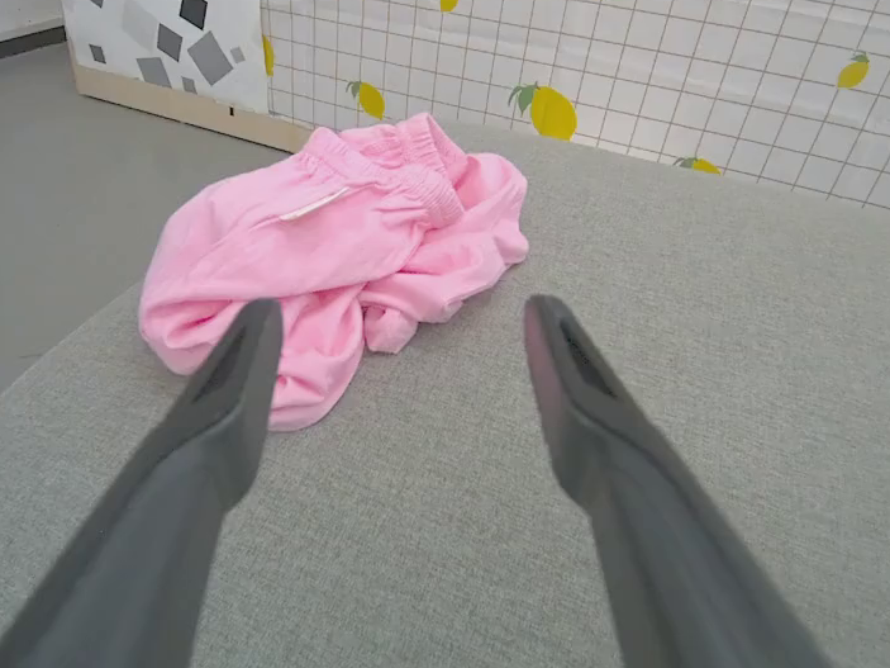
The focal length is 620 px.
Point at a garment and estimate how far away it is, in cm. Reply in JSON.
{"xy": [382, 214], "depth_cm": 29.1}
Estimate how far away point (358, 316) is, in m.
0.29
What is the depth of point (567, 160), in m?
0.49
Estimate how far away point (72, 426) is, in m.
0.28
